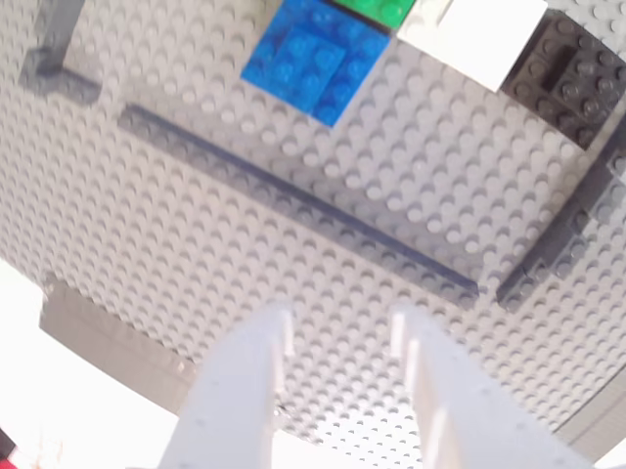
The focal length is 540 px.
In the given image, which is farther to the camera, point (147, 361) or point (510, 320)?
point (147, 361)

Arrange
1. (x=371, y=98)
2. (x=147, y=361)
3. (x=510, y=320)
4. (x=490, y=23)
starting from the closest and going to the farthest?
1. (x=490, y=23)
2. (x=371, y=98)
3. (x=510, y=320)
4. (x=147, y=361)

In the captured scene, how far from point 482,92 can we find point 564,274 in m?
0.066

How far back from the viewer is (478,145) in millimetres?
171

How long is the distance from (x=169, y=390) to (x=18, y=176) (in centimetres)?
13.0

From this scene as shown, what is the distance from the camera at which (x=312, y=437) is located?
241 millimetres

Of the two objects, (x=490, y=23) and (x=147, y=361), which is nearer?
(x=490, y=23)

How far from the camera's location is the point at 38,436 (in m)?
0.298

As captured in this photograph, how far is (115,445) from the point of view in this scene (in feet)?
0.904

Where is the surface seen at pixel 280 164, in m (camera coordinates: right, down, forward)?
(-0.021, -0.017, 0.182)

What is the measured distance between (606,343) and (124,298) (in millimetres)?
214

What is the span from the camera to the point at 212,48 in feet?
0.556

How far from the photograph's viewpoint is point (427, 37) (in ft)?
0.454

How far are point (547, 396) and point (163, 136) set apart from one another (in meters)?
0.192

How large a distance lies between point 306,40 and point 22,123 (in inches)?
5.61

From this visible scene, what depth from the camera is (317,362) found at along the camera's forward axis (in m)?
0.219

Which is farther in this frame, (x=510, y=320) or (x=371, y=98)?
(x=510, y=320)

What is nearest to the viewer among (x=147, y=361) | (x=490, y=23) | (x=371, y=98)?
(x=490, y=23)

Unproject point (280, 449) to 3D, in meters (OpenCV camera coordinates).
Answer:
(-0.032, 0.121, 0.249)

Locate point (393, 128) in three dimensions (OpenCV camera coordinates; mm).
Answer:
(16, -28, 172)

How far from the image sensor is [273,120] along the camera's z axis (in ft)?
0.577

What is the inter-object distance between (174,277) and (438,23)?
0.474 ft

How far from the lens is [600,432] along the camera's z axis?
22.0 cm
